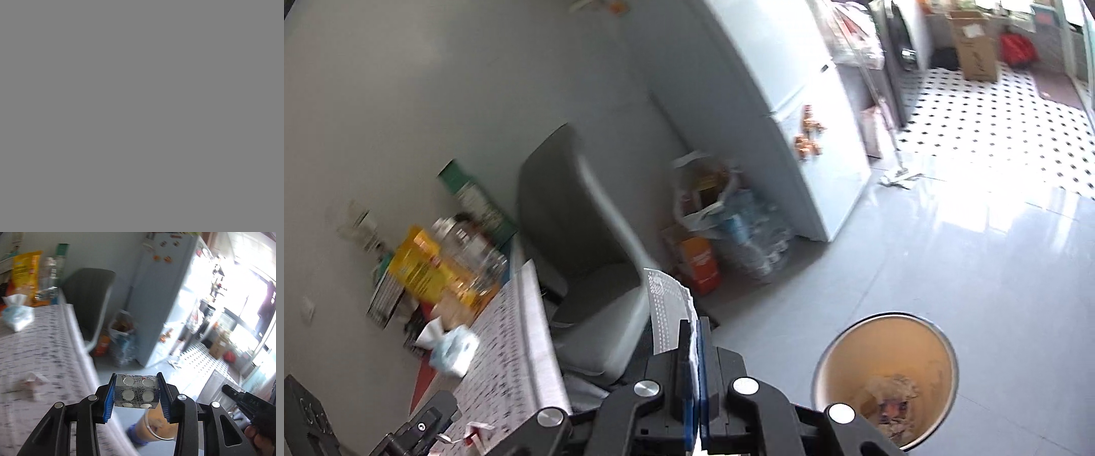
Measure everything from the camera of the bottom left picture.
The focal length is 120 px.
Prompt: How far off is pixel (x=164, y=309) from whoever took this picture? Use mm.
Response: 940

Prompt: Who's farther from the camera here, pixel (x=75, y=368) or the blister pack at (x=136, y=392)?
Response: pixel (x=75, y=368)

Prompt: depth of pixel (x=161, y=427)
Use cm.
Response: 60.5

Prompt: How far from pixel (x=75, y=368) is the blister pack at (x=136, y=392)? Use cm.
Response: 17.7

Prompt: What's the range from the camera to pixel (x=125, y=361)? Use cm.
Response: 120.8

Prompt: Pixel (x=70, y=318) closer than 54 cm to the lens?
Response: yes

